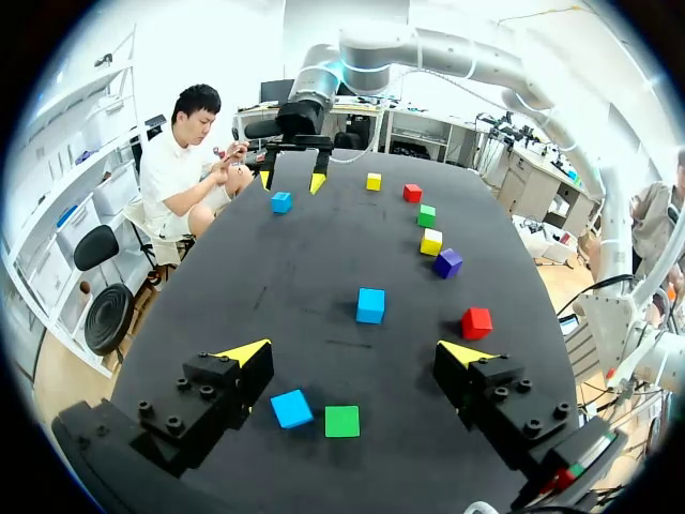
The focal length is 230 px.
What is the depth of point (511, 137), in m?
1.52
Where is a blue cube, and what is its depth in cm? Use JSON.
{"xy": [371, 299], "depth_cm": 26.1}
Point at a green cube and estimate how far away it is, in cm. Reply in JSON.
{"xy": [340, 418], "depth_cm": 16.6}
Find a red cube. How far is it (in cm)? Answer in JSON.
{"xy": [476, 326], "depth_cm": 23.7}
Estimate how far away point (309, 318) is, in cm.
27.1
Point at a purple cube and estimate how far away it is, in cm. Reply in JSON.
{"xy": [447, 262], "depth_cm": 31.2}
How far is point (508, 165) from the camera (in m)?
1.64
